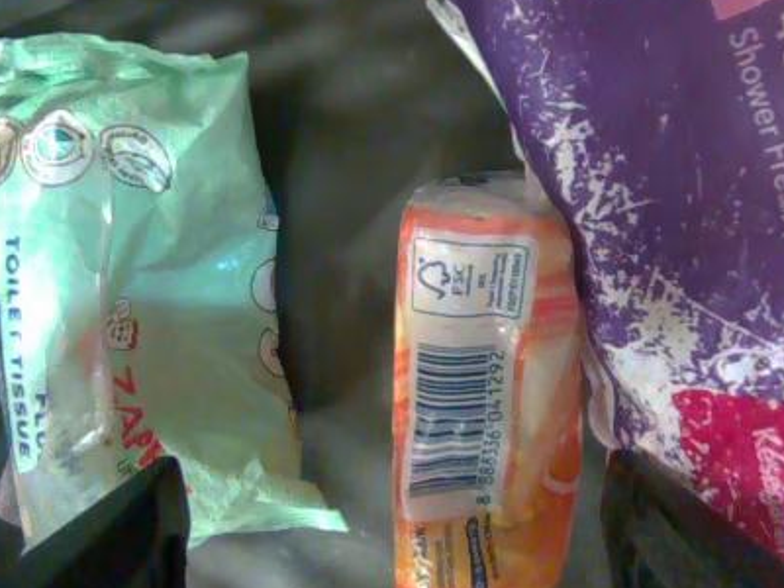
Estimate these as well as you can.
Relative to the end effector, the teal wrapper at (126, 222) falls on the left.
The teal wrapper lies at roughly 120 millimeters from the camera.
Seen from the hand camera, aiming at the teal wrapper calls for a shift up.
